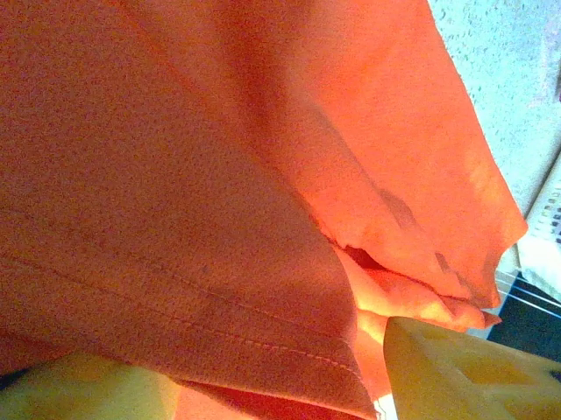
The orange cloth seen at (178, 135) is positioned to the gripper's left.
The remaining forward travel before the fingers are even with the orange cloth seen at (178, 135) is 0.5 inches.
